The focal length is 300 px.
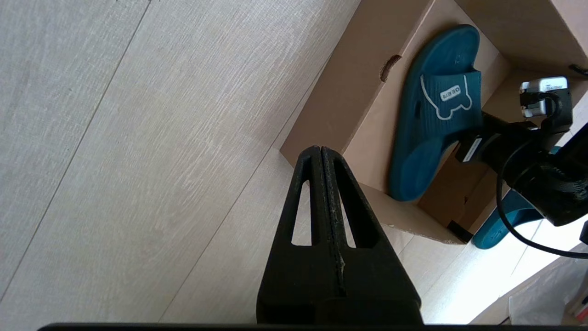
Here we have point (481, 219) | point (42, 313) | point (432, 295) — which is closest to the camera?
point (42, 313)

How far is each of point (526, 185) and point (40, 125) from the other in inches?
21.65

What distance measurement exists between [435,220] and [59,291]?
55.4cm

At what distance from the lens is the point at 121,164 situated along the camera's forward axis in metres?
0.33

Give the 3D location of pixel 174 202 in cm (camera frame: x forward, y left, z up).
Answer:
(37.0, 14.7, -4.1)

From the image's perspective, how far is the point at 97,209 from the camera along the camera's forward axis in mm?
336

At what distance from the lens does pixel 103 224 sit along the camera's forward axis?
346 millimetres

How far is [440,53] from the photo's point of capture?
16.10 inches

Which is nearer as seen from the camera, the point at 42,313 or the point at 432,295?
the point at 42,313

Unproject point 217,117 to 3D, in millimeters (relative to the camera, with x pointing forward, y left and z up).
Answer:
(348, 88, 60)

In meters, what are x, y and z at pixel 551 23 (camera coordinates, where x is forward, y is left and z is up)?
(0.380, -0.331, 0.186)

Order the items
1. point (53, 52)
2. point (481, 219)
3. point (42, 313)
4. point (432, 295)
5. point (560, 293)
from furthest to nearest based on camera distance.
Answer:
point (560, 293)
point (432, 295)
point (481, 219)
point (42, 313)
point (53, 52)

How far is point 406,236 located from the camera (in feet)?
1.93

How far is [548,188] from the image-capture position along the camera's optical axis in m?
0.36

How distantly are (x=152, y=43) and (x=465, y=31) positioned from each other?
1.304 ft

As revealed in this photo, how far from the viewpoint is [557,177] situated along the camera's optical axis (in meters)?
0.35

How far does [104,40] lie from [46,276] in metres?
0.28

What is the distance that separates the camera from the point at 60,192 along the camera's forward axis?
1.029 ft

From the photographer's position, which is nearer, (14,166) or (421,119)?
(14,166)

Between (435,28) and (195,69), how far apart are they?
0.33 m

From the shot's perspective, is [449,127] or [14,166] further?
[449,127]

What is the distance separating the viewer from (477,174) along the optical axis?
48.8 cm

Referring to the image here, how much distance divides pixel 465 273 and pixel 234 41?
773 mm
